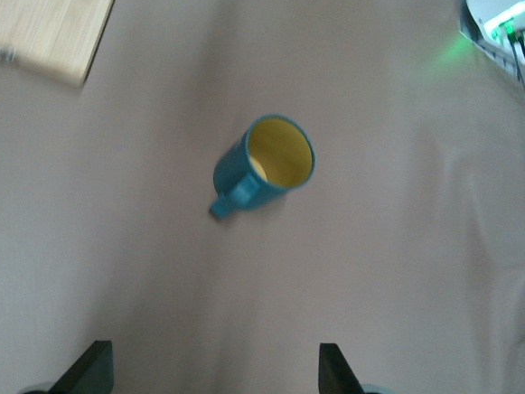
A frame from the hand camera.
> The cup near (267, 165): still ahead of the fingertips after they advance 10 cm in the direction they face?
yep
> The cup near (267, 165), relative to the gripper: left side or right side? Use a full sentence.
The lateral correction needed for the cup near (267, 165) is to the right.
